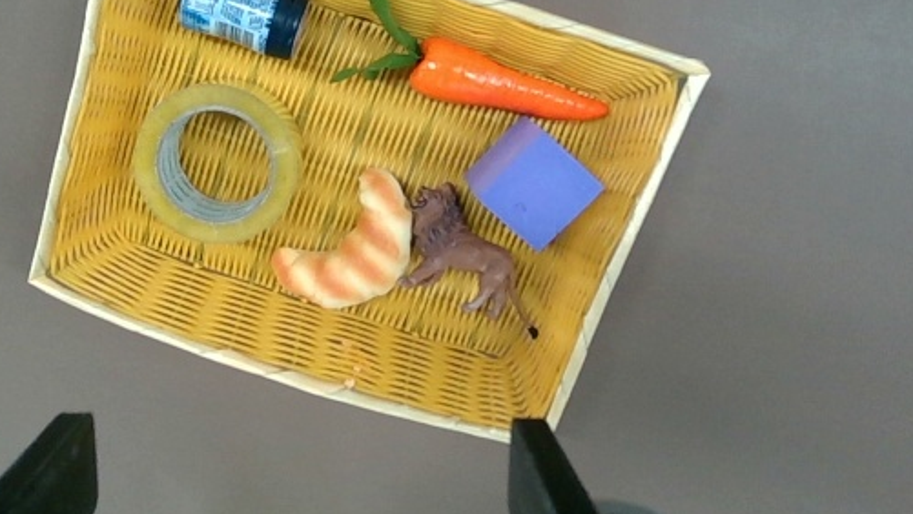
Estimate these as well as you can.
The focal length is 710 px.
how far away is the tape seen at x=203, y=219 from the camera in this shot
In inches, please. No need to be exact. 19 inches
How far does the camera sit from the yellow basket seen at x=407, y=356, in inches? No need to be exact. 21 inches
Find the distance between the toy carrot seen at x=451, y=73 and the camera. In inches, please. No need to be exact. 19 inches
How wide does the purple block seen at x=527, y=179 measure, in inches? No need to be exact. 3 inches
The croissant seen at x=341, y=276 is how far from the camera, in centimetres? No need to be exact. 51 centimetres
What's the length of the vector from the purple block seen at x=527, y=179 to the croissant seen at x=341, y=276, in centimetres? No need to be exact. 15 centimetres
